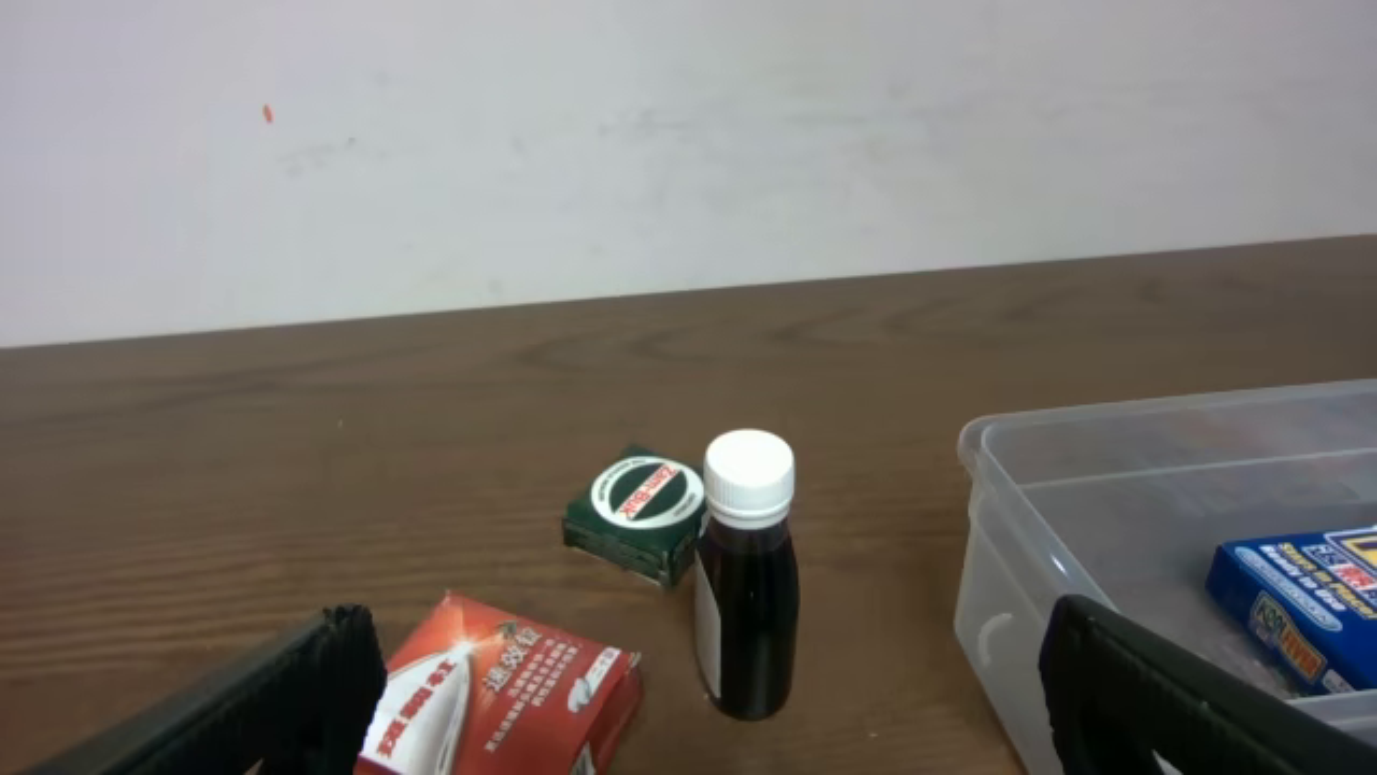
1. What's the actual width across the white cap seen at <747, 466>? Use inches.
The physical width of the white cap seen at <747, 466> comes out to 1.1 in.
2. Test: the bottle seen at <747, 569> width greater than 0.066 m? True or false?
false
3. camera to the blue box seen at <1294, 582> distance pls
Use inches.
In camera coordinates, the blue box seen at <1294, 582> has a depth of 10.6 in.
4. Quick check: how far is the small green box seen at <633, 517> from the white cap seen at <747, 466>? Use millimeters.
The direct distance between the small green box seen at <633, 517> and the white cap seen at <747, 466> works out to 124 mm.
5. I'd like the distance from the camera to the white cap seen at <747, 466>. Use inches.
The white cap seen at <747, 466> is at a depth of 8.9 in.
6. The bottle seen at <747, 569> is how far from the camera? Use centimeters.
The bottle seen at <747, 569> has a depth from the camera of 23.5 cm.
